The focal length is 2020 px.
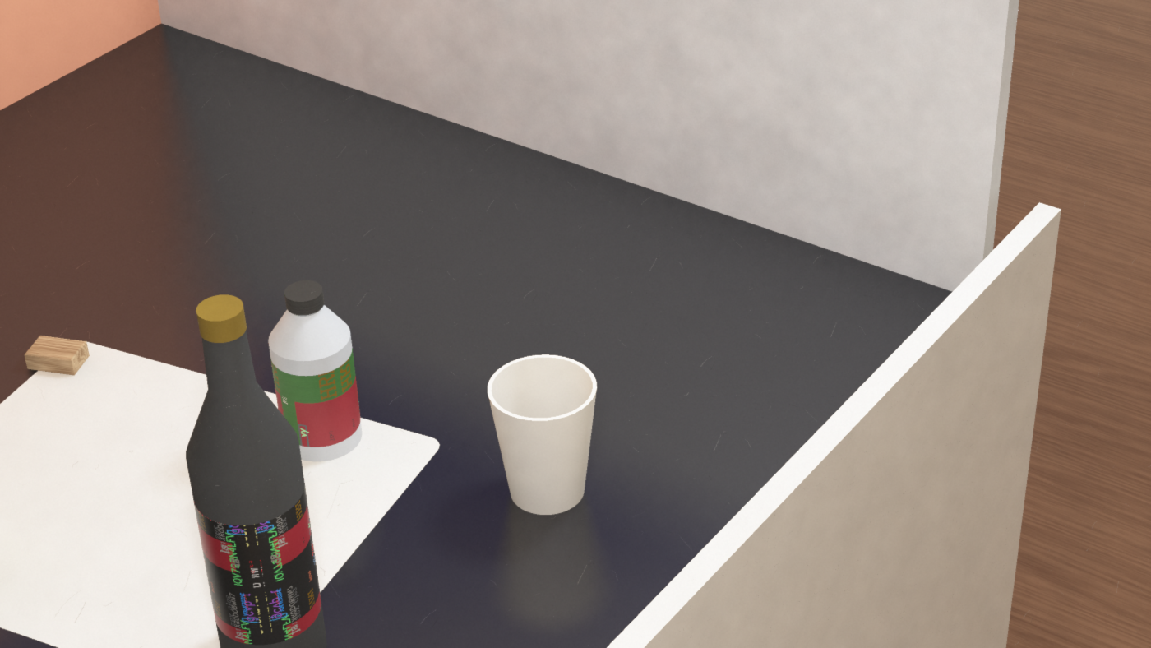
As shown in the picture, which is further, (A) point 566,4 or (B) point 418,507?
(A) point 566,4

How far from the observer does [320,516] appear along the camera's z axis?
1592 millimetres

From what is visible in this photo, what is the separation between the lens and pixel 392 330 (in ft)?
5.892

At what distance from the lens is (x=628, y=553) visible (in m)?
1.545

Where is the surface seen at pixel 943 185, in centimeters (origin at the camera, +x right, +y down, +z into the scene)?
(32.1, -12.1, 176.7)

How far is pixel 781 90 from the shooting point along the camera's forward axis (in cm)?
182.1

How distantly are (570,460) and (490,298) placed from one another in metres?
0.317

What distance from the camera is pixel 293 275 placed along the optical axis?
1.873 metres

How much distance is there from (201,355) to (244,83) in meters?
0.501

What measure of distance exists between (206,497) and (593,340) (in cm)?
50.9

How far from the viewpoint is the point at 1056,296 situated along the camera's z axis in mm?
3395

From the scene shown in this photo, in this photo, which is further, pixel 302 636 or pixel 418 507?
pixel 418 507

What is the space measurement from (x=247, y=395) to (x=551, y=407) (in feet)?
1.111

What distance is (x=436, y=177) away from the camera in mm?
2010

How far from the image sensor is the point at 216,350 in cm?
130.1

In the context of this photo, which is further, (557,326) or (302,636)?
(557,326)

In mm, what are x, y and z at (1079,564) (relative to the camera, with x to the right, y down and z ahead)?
(710, 339, 2853)

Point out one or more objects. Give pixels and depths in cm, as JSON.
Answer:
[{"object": "bottle", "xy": [316, 375], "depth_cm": 159.8}, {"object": "block", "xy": [57, 355], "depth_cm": 175.1}]
